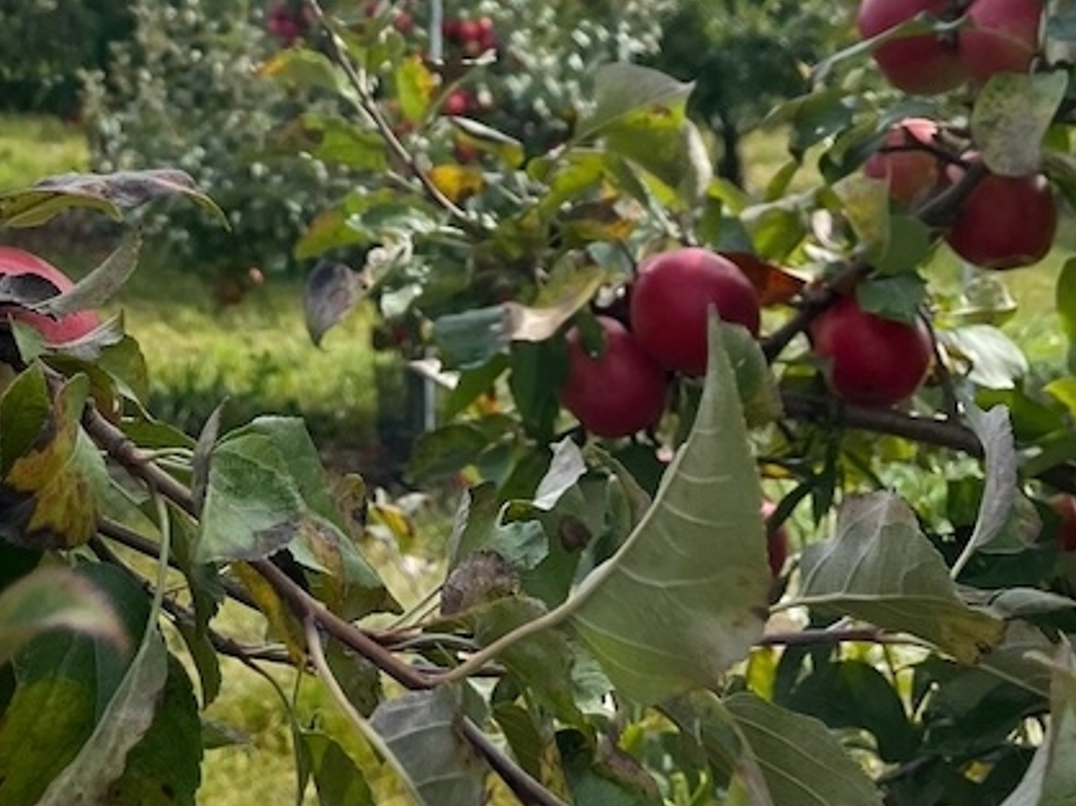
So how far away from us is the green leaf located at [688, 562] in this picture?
roughly 54.2 cm
